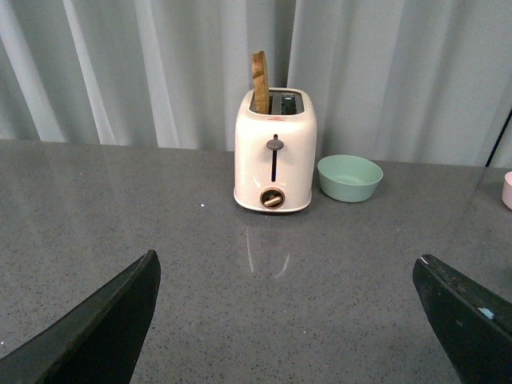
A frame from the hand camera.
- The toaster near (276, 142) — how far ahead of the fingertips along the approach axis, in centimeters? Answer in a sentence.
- The gripper's remaining advance to be level with the toaster near (276, 142) is 35.0 cm.
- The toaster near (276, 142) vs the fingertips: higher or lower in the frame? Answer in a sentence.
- The toaster near (276, 142) is higher in the frame.
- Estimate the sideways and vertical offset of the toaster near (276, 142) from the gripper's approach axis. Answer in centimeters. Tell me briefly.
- Shift 2.1 cm to the right and 8.9 cm down.
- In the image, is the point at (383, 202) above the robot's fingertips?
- Yes.
